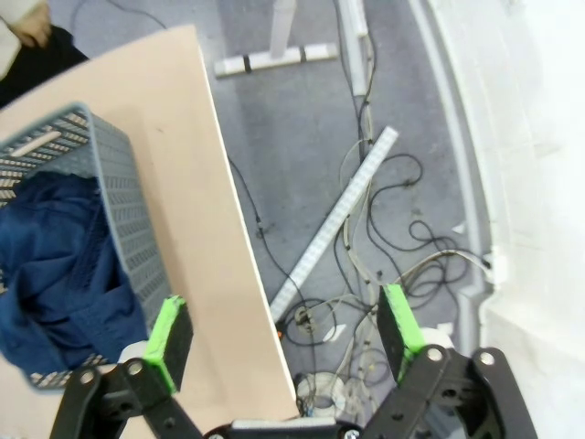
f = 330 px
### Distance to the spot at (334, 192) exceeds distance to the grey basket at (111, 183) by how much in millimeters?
1032 mm

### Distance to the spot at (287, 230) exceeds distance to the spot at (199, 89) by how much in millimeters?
930 mm

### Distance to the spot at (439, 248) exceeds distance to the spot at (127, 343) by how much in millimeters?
1111 mm

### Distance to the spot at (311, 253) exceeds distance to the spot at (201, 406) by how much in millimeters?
876 mm

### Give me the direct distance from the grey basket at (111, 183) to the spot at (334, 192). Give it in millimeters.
1093 mm

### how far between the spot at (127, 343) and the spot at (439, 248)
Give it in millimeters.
1381 mm

